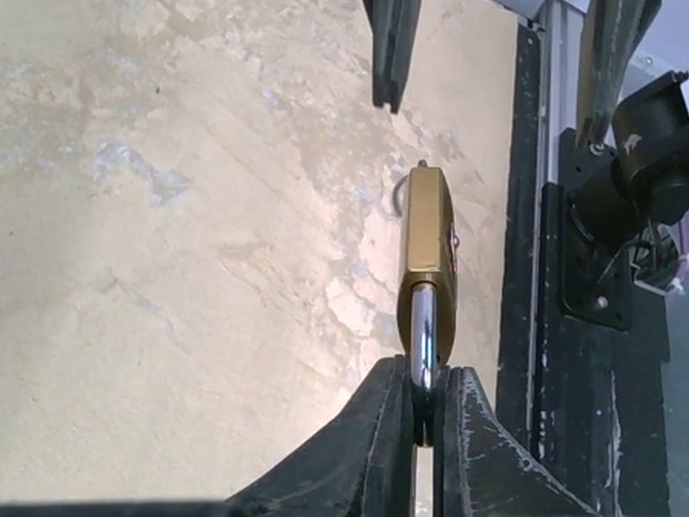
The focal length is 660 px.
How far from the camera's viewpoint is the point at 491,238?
0.52m

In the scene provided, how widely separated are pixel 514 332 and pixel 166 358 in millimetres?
244

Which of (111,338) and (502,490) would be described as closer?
(502,490)

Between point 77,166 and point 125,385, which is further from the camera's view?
point 77,166

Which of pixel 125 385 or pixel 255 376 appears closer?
pixel 125 385

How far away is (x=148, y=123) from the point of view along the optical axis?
464mm

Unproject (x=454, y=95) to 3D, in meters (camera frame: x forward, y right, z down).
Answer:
(0.586, 0.100, -0.145)

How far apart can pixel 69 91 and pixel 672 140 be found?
1.313ft

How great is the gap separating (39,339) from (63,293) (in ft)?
0.09

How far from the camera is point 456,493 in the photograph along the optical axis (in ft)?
0.25

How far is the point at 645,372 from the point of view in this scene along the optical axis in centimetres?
50.1

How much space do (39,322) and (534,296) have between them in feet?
1.09

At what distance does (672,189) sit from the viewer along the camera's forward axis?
0.45m

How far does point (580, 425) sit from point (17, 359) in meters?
0.35

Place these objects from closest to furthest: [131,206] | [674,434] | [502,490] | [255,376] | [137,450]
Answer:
[502,490] < [137,450] < [255,376] < [131,206] < [674,434]

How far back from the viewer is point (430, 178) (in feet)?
0.48

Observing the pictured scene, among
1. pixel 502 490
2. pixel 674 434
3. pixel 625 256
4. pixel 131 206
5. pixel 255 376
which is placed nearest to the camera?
pixel 502 490

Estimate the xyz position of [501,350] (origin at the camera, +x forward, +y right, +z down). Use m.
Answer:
(0.474, 0.115, 0.068)

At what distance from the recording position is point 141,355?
391mm

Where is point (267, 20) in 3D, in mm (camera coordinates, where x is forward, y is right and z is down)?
(547, -58, -189)

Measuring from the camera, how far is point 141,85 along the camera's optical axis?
1.563 feet

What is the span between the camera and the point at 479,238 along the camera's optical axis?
517 millimetres

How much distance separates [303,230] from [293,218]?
0.035 feet
